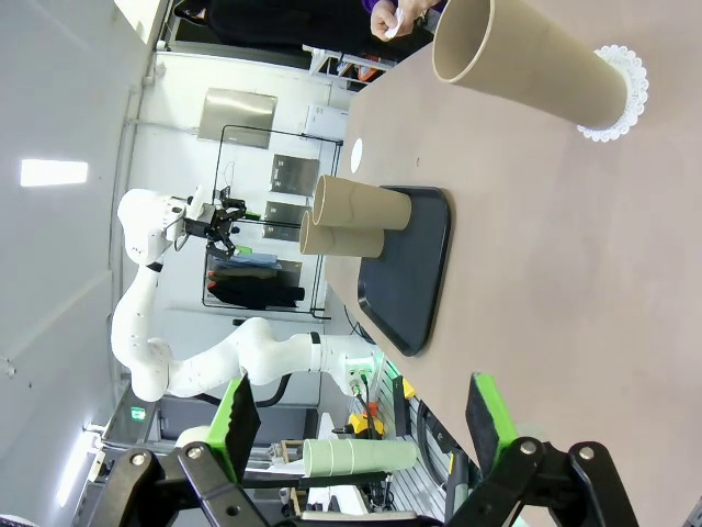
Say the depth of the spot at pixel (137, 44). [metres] 3.130 metres.
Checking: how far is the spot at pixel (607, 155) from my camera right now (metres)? 0.288 metres.
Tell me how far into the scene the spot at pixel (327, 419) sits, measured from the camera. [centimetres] 140.1 centimetres.
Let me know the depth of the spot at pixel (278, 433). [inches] 194.5 inches.
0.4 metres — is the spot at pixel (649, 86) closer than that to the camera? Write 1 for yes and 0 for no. 1
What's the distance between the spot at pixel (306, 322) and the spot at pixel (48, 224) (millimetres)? 2989 millimetres.
